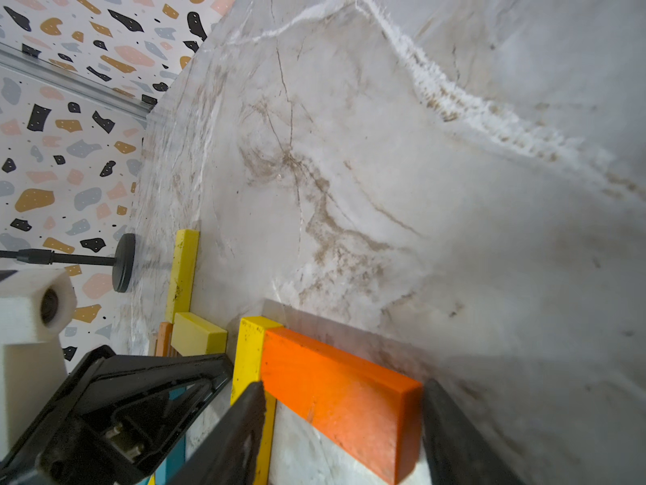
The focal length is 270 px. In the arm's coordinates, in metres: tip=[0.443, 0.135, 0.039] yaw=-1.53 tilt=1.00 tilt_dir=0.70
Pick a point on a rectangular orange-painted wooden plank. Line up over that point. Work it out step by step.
Rectangular orange-painted wooden plank: pixel (355, 399)
Going straight down, the gripper lands at: (361, 391)
Gap right in the image ≈ -0.003 m
Gap up in the image ≈ -0.003 m
Image right, in the arm's axes = (cos(yaw), sin(yaw)) = (cos(-1.53), sin(-1.53)) = (0.041, -0.999)
Image up, in the arm's axes = (-sin(yaw), cos(yaw)) = (0.999, 0.041)
Move = gap right × image right + gap up × image up = -0.003 × (0.041, -0.999) + (-0.003) × (0.999, 0.041) = (-0.003, 0.003) m
Goal = tip + move = (0.443, 0.135) + (-0.003, 0.003) = (0.440, 0.138) m
Distance to move = √((-0.003)² + 0.003²) = 0.004 m
Already lined up (within 0.02 m)? 0.004 < 0.02, so yes
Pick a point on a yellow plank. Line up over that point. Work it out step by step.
Yellow plank: pixel (200, 337)
Going straight down, the gripper lands at: (361, 391)
Gap right in the image ≈ -0.164 m
Gap up in the image ≈ 0.011 m
Image right, in the arm's axes = (cos(yaw), sin(yaw)) = (cos(-1.53), sin(-1.53)) = (0.041, -0.999)
Image up, in the arm's axes = (-sin(yaw), cos(yaw)) = (0.999, 0.041)
Move = gap right × image right + gap up × image up = -0.164 × (0.041, -0.999) + 0.011 × (0.999, 0.041) = (0.004, 0.164) m
Goal = tip + move = (0.443, 0.135) + (0.004, 0.164) = (0.447, 0.299) m
Distance to move = √(0.004² + 0.164²) = 0.164 m
Already lined up (within 0.02 m)? 0.164 ≥ 0.02, so no
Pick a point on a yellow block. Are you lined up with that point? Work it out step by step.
Yellow block: pixel (186, 246)
Going straight down, the gripper lands at: (361, 391)
Gap right in the image ≈ -0.231 m
Gap up in the image ≈ 0.090 m
Image right, in the arm's axes = (cos(yaw), sin(yaw)) = (cos(-1.53), sin(-1.53)) = (0.041, -0.999)
Image up, in the arm's axes = (-sin(yaw), cos(yaw)) = (0.999, 0.041)
Move = gap right × image right + gap up × image up = -0.231 × (0.041, -0.999) + 0.090 × (0.999, 0.041) = (0.080, 0.234) m
Goal = tip + move = (0.443, 0.135) + (0.080, 0.234) = (0.523, 0.369) m
Distance to move = √(0.080² + 0.234²) = 0.247 m
Lined up (within 0.02 m)? 0.247 ≥ 0.02, so no
